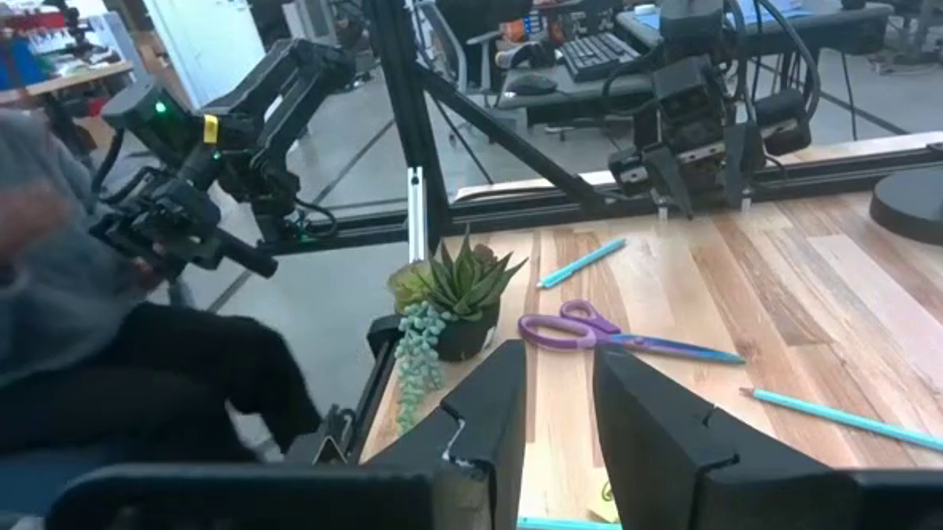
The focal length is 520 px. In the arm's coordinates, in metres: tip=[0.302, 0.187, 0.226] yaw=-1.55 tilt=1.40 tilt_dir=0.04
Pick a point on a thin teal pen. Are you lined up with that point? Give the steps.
Thin teal pen: at (536, 524)
Where the gripper would land if it went straight down: below the image
Gap right in the image ≈ -0.027 m
Gap up in the image ≈ 0.125 m
Image right, in the arm's axes = (cos(yaw), sin(yaw)) = (cos(-1.55), sin(-1.55)) = (0.021, -1.000)
Image up, in the arm's axes = (-sin(yaw), cos(yaw)) = (1.000, 0.021)
Move = gap right * image right + gap up * image up = -0.027 * (0.021, -1.000) + 0.125 * (1.000, 0.021) = (0.124, 0.030) m
Goal = tip + move = (0.302, 0.187) + (0.124, 0.030) = (0.426, 0.217) m
Length of the move = sqrt(0.124^2 + 0.030^2) = 0.128 m
Lined up (within 0.02 m)? 0.128 >= 0.02, so no
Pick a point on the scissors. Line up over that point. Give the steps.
Scissors: at (596, 331)
Where the gripper would land if it went straight down: below the image
Gap right in the image ≈ 0.040 m
Gap up in the image ≈ 0.312 m
Image right, in the arm's axes = (cos(yaw), sin(yaw)) = (cos(-1.55), sin(-1.55)) = (0.021, -1.000)
Image up, in the arm's axes = (-sin(yaw), cos(yaw)) = (1.000, 0.021)
Move = gap right * image right + gap up * image up = 0.040 * (0.021, -1.000) + 0.312 * (1.000, 0.021) = (0.313, -0.033) m
Goal = tip + move = (0.302, 0.187) + (0.313, -0.033) = (0.615, 0.154) m
Length of the move = sqrt(0.313^2 + (-0.033)^2) = 0.315 m
Lined up already (within 0.02 m)? 0.315 >= 0.02, so no
